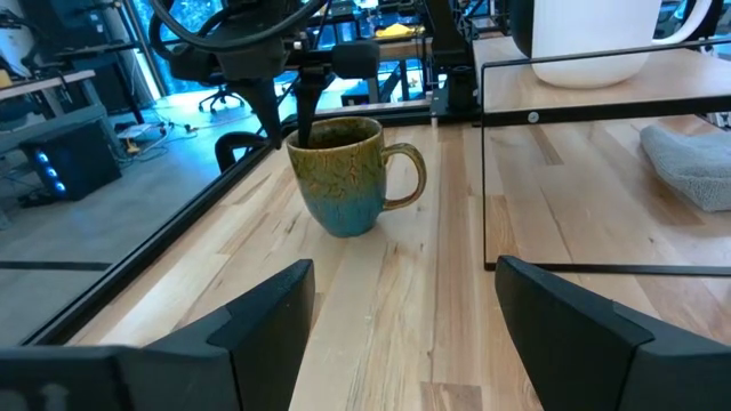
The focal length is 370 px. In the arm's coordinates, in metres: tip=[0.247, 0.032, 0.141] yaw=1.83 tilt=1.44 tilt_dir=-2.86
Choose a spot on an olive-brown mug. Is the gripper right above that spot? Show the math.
Olive-brown mug: at (344, 175)
Spot straight below the gripper: below the picture
Error right in the picture ≈ -0.046 m
Error up in the picture ≈ 0.253 m
Picture right, in the arm's axes = (cos(yaw), sin(yaw)) = (cos(1.83), sin(1.83)) = (-0.256, 0.967)
Picture up, in the arm's axes = (-sin(yaw), cos(yaw)) = (-0.967, -0.256)
Move = error right × picture right + error up × picture up = -0.046 × (-0.256, 0.967) + 0.253 × (-0.967, -0.256) = (-0.233, -0.109) m
New position = tip + move = (0.247, 0.032) + (-0.233, -0.109) = (0.014, -0.077) m
Length of the move = √((-0.233)² + (-0.109)²) = 0.257 m
Lined up (within 0.02 m)? 0.257 ≥ 0.02, so no
